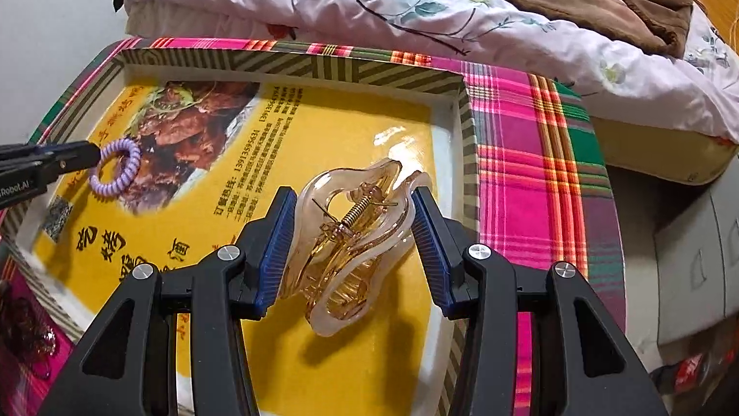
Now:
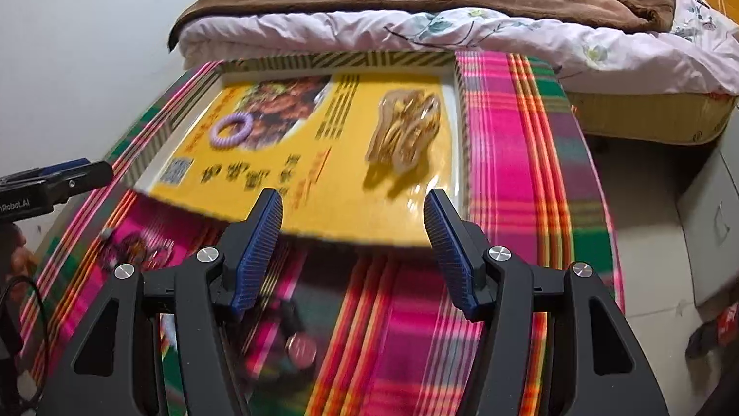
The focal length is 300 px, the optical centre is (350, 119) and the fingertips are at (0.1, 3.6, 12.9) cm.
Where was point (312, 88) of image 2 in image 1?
[229, 105]
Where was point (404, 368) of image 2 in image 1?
out of view
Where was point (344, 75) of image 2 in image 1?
[278, 87]
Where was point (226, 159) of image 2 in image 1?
[102, 220]
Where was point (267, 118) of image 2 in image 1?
[159, 154]
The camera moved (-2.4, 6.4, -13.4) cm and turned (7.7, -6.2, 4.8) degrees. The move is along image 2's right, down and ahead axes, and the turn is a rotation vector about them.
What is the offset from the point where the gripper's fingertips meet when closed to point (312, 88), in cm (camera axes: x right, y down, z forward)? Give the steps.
In image 1: (229, 105)
Lens distortion: small
Without the rotation = (229, 105) rotated by (-7.7, 6.2, -4.8) degrees = (266, 154)
Disparity in y = 154 - 88 = 66 px
Pixels from centre = 154 - 119 = 35 px
Depth = (focal length * move down - pixels from centre * move ahead) / disparity = (300 * 6.4 - 35 * (-13.4)) / 66 = (1920 - (-469)) / 66 = 2389 / 66 = 36.2 cm
Right of the camera = (x - centre x) * depth / focal length = (312 - 350) * 36.2 / 300 = -4.6 cm
Down from the camera = (y - centre y) * depth / focal length = (88 - 119) * 36.2 / 300 = -3.7 cm
From the fingertips = (right, down, depth) - fingertips = (-4.6, -3.7, 36.2) - (0.1, 3.6, 12.9) = (-4.7, -7.3, 23.3) cm
Between the fingers? no
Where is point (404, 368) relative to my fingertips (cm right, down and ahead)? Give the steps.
In image 1: out of view, so can't triangulate
Estimated depth ~ 13.0 cm
Right of the camera ~ 3.2 cm
Down from the camera ~ 14.7 cm
From the fingertips = (right, down, depth) - fingertips = (3.2, 14.7, 13.0) - (0.1, 3.6, 12.9) = (3.1, 11.1, 0.1) cm
Between the fingers? no
